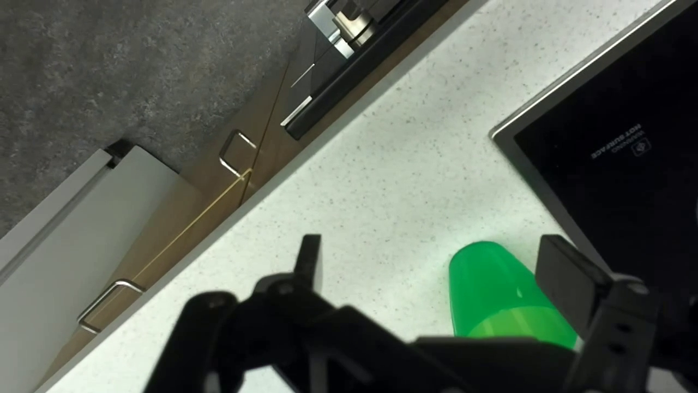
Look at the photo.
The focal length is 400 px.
How far away from the viewer does the surface at (665, 15) sit, in cm? Answer: Approx. 22.9 cm.
Depth-wise, which is further back, the surface at (80, 136) or the surface at (325, 79)? Answer: The surface at (80, 136).
20 cm — is the surface at (397, 260) closer than that to the camera? Answer: No.
How far back from the lens is the surface at (683, 316), in cm? Answer: Approx. 11.1 cm.
Tell me the distance between the camera and the surface at (101, 56). (in cm) Answer: Approx. 110.9 cm.
From the camera, how far is the surface at (247, 345), in cm? Answer: Approx. 11.3 cm.
I need the actual distance from the surface at (397, 260) to the surface at (665, 15), not the on-screen one. (in cm) Answer: Approx. 23.0 cm.
